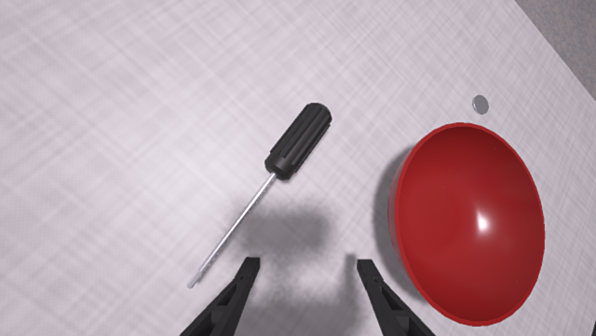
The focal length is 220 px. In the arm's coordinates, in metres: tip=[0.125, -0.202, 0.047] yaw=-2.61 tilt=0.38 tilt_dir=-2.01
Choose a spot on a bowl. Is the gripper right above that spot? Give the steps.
Bowl: pixel (468, 224)
Where the gripper would land: (299, 255)
Gap right in the picture: about 0.153 m
Gap up in the picture: about 0.017 m
Picture right, in the arm's axes = (cos(yaw), sin(yaw)) = (cos(-2.61), sin(-2.61)) = (-0.862, -0.507)
Picture up, in the arm's axes = (-sin(yaw), cos(yaw)) = (0.507, -0.862)
Move = gap right * picture right + gap up * picture up = 0.153 * (-0.862, -0.507) + 0.017 * (0.507, -0.862) = (-0.123, -0.092) m
New position = tip + move = (0.125, -0.202) + (-0.123, -0.092) = (0.002, -0.294) m
Length of the move = sqrt((-0.123)^2 + (-0.092)^2) = 0.154 m
Lined up (within 0.02 m)? 0.154 >= 0.02, so no
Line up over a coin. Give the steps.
Coin: pixel (480, 104)
Where the gripper would land: (299, 255)
Gap right in the picture: about 0.186 m
Gap up in the picture: about 0.132 m
Picture right, in the arm's axes = (cos(yaw), sin(yaw)) = (cos(-2.61), sin(-2.61)) = (-0.862, -0.507)
Picture up, in the arm's axes = (-sin(yaw), cos(yaw)) = (0.507, -0.862)
Move = gap right * picture right + gap up * picture up = 0.186 * (-0.862, -0.507) + 0.132 * (0.507, -0.862) = (-0.093, -0.208) m
New position = tip + move = (0.125, -0.202) + (-0.093, -0.208) = (0.032, -0.410) m
Length of the move = sqrt((-0.093)^2 + (-0.208)^2) = 0.228 m
Lined up already (within 0.02 m)? 0.228 >= 0.02, so no
